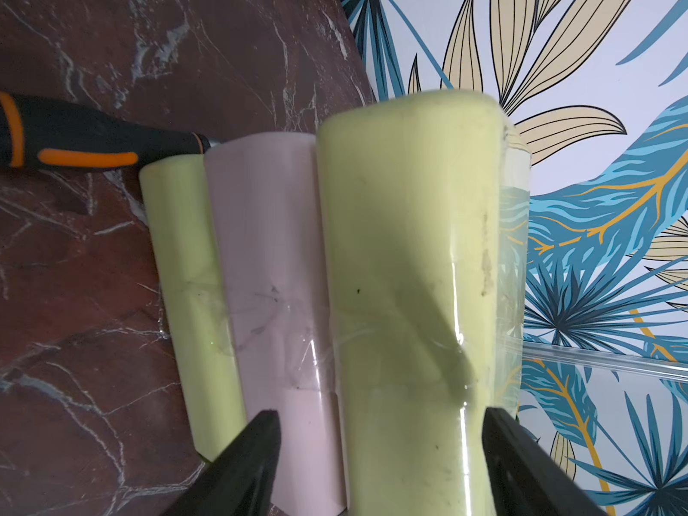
Operator question: how far should I jog the arm left/right and up/down to center on the black-and-orange handle (cm)? -> 16.1 cm left, 7.1 cm up
Checking: how far is the black-and-orange handle from my camera right now (cm)? -> 14.7 cm
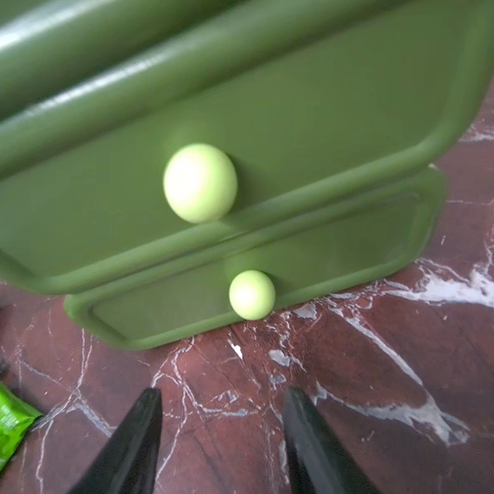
Operator question: how far should I jog the arm left/right and up/down to center on the round pale green knob near (201, 184) (cm)? -> 0.7 cm left, 6.5 cm up
Checking: how far is the round pale green knob near (201, 184) from my camera right now (cm)? -> 8.6 cm
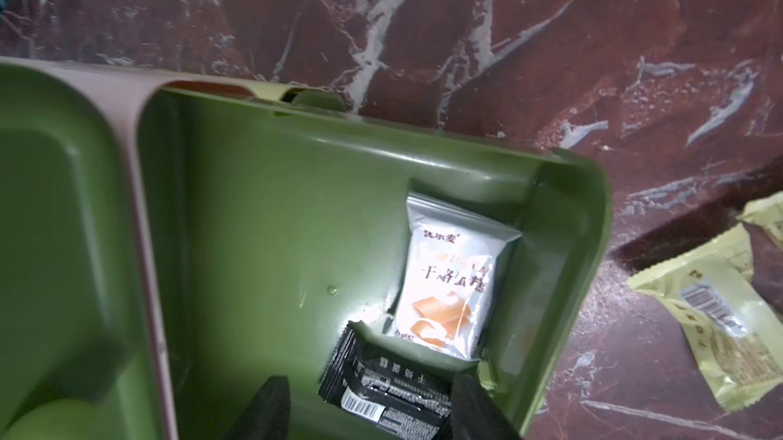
Operator question: how far should I jog the arm left/right and up/down to center on the white cookie packet near (459, 241) (cm)? -> 4.2 cm right, 0.9 cm up
Checking: how far is the black packet near (381, 387) from my camera right now (cm)? -> 18.4 cm
